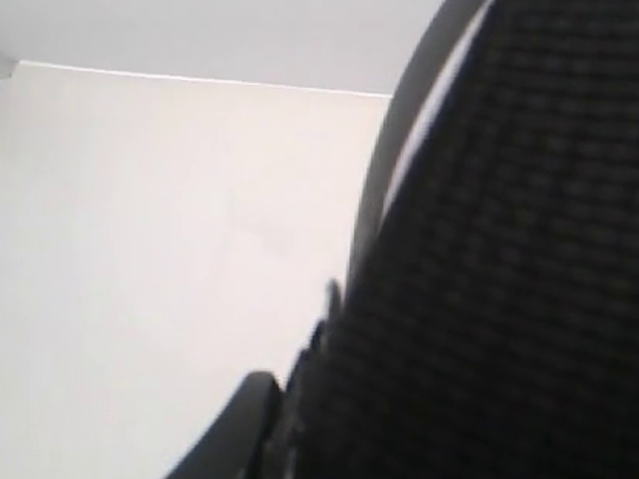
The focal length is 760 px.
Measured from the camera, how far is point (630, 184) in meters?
0.069

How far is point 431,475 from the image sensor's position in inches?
2.86

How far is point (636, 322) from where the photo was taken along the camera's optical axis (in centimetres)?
6.7

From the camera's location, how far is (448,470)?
0.236 ft

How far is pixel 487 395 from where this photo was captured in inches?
2.81

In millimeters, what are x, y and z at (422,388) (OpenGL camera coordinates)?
(10, -15, -74)

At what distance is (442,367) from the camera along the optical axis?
0.073 m

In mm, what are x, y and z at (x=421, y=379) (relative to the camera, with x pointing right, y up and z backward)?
(10, -14, -74)

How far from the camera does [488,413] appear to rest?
7.1 centimetres

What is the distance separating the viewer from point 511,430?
7.0 centimetres

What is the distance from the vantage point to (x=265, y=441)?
0.311ft
